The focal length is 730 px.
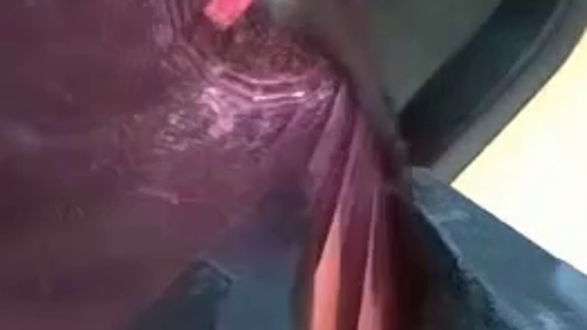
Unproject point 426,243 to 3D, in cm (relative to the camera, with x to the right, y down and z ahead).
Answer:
(1.6, 0.9, 8.6)

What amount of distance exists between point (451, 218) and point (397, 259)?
0.053 ft

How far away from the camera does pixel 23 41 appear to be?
0.11m

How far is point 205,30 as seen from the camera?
0.357 feet

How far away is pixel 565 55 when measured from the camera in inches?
8.71

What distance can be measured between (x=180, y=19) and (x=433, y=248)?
5.2cm

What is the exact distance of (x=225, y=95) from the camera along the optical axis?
11.0 centimetres

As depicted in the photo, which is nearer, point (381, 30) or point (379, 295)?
point (379, 295)

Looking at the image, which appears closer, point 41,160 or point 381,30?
point 41,160

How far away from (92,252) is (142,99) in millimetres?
25

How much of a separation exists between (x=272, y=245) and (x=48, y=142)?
5.0cm

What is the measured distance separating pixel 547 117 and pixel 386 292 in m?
0.17

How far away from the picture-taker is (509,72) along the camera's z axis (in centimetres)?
22.5

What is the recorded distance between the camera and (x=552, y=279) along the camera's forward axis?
0.07 metres

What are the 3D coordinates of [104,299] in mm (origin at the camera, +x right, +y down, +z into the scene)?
(-29, 20, 114)

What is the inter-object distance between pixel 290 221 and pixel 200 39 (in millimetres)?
37

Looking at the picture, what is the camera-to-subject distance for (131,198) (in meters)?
0.11

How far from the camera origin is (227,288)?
0.229ft

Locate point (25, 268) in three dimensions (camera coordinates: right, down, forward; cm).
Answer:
(-4.1, 1.6, 11.4)

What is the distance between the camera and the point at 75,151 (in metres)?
0.11
